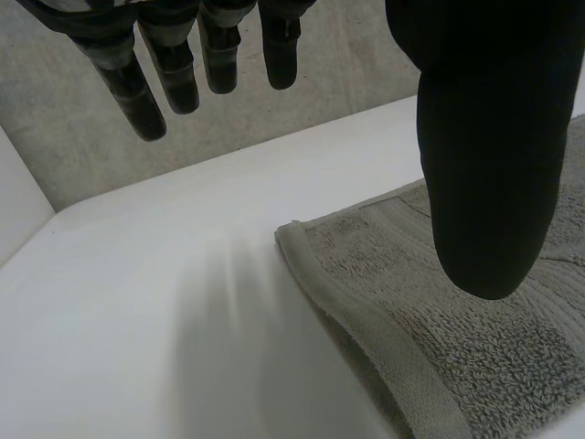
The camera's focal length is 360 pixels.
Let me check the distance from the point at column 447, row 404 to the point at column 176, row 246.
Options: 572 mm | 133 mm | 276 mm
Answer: 276 mm
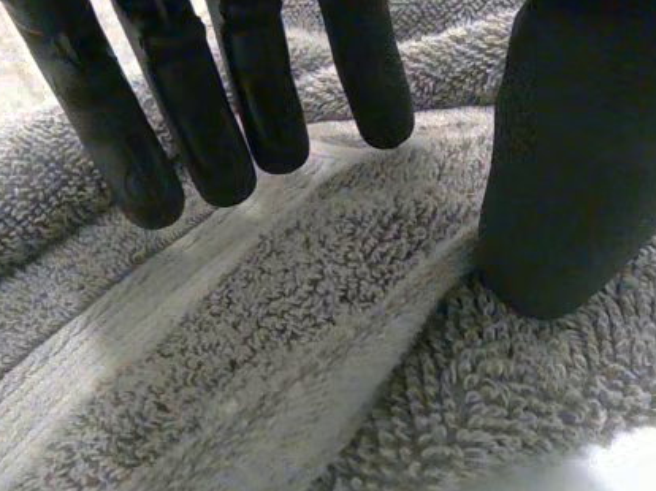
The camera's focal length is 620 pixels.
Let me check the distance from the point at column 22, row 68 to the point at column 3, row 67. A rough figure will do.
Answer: 15 mm.
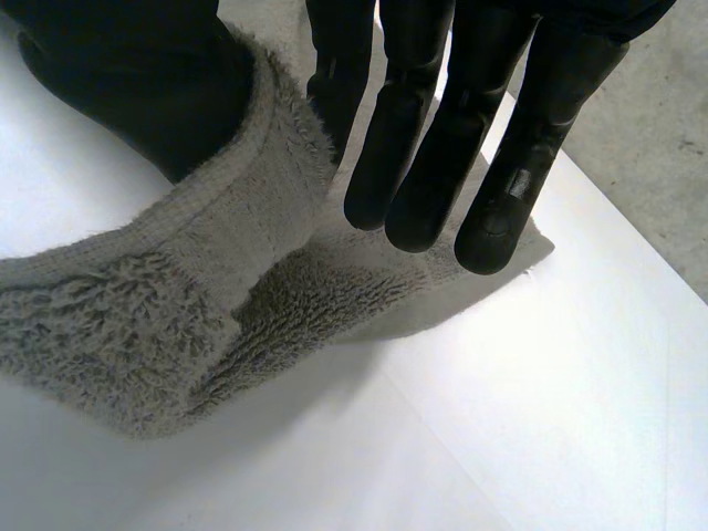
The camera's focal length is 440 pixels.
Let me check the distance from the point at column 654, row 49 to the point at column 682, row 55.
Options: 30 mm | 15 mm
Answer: 30 mm
